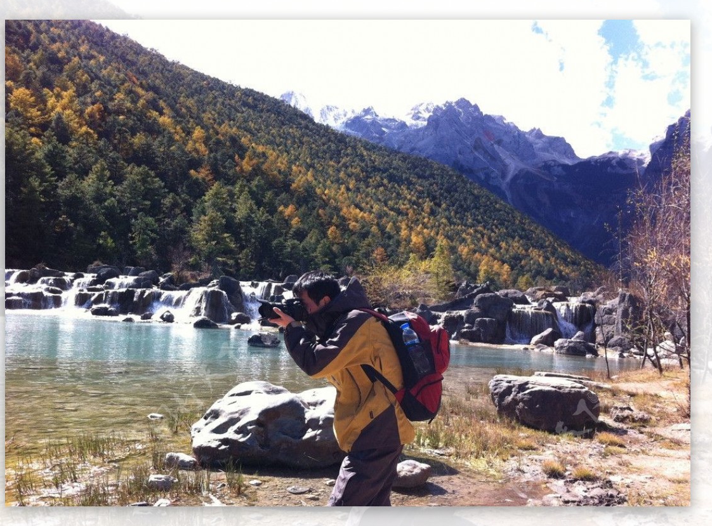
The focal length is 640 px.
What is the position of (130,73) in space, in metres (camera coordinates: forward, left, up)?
(5.59, 1.98, 1.66)

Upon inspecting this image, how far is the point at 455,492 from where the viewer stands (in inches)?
162

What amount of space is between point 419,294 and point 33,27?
12.3 feet

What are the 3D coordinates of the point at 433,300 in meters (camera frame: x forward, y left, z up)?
(5.74, -0.69, -0.34)

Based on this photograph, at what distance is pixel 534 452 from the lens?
474cm

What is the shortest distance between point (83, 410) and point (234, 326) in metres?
1.38

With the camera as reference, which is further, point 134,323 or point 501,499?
point 134,323

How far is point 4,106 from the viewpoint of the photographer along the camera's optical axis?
4841 mm

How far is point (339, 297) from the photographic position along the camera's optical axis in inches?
101

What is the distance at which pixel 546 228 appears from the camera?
5981 millimetres

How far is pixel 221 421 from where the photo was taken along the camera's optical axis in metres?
4.20

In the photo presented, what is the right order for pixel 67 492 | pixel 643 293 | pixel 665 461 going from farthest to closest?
pixel 643 293, pixel 665 461, pixel 67 492

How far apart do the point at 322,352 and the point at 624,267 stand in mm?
4096

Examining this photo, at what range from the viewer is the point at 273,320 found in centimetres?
265

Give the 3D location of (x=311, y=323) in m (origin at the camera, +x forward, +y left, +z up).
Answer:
(2.63, 0.18, -0.25)

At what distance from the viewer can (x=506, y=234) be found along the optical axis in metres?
6.02

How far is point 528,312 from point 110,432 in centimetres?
393

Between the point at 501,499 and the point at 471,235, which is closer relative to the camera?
the point at 501,499

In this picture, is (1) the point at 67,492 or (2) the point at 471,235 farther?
(2) the point at 471,235

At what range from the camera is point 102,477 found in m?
4.07

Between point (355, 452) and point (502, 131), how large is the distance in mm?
3962

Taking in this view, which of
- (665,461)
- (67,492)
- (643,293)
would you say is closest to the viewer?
(67,492)

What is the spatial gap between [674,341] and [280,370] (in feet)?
11.2
